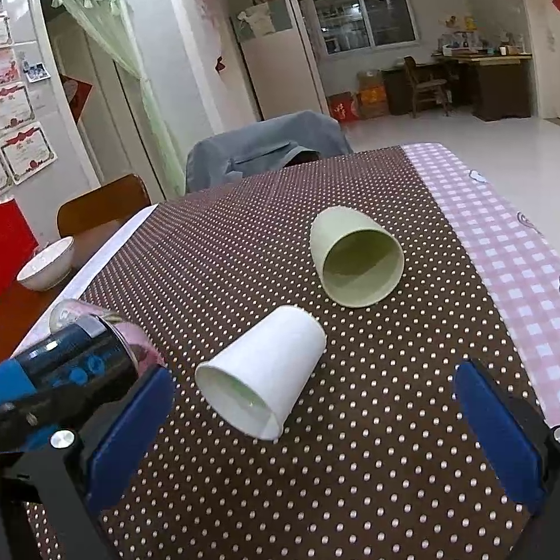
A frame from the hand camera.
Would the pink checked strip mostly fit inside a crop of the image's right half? yes
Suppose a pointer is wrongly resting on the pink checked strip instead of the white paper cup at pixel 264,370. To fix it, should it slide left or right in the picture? left
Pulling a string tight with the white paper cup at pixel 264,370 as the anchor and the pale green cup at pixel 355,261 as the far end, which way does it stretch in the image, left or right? right
